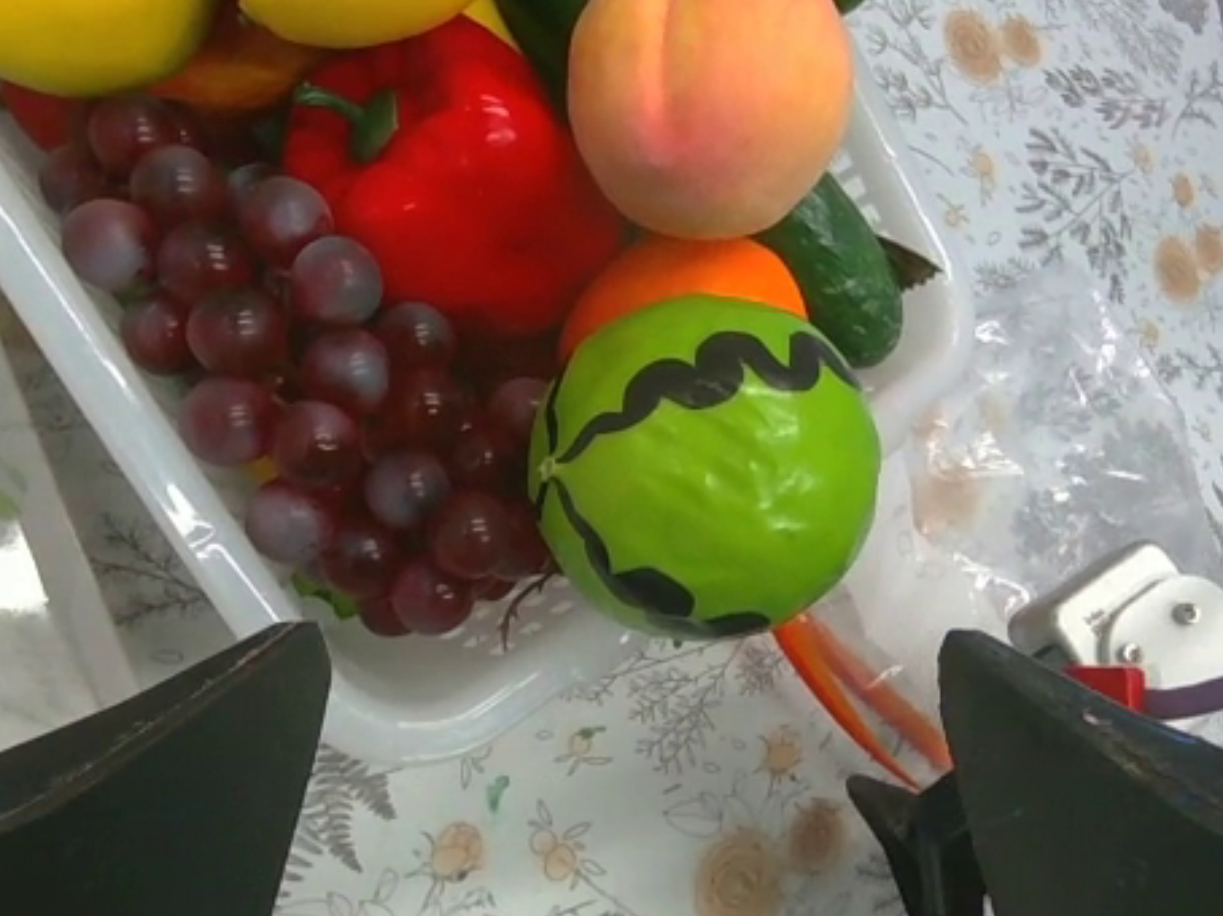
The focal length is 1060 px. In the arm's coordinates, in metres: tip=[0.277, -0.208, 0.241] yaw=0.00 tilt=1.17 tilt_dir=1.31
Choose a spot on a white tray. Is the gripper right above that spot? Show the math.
White tray: pixel (410, 699)
Spot straight below the gripper: (378, 695)
Gap right in the picture ≈ 0.009 m
Gap up in the picture ≈ 0.000 m
Picture right, in the arm's axes = (cos(yaw), sin(yaw)) = (cos(0.00), sin(0.00)) = (1.000, 0.000)
Picture up, in the arm's axes = (-sin(yaw), cos(yaw)) = (0.000, 1.000)
Move = gap right × picture right + gap up × picture up = 0.009 × (1.000, 0.000) + 0.000 × (0.000, 1.000) = (0.009, 0.000) m
New position = tip + move = (0.277, -0.208) + (0.009, 0.000) = (0.286, -0.208) m
Distance to move = √(0.009² + 0.000²) = 0.009 m
Lined up (within 0.02 m)? 0.009 < 0.02, so yes
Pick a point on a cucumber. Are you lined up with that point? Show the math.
Cucumber: pixel (825, 241)
Spot straight below the gripper: (378, 695)
Gap right in the picture ≈ 0.131 m
Gap up in the picture ≈ 0.145 m
Picture right, in the arm's axes = (cos(yaw), sin(yaw)) = (cos(0.00), sin(0.00)) = (1.000, 0.000)
Picture up, in the arm's axes = (-sin(yaw), cos(yaw)) = (0.000, 1.000)
Move = gap right × picture right + gap up × picture up = 0.131 × (1.000, 0.000) + 0.145 × (0.000, 1.000) = (0.131, 0.145) m
New position = tip + move = (0.277, -0.208) + (0.131, 0.145) = (0.408, -0.063) m
Distance to move = √(0.131² + 0.145²) = 0.195 m
Lined up (within 0.02 m)? 0.195 ≥ 0.02, so no
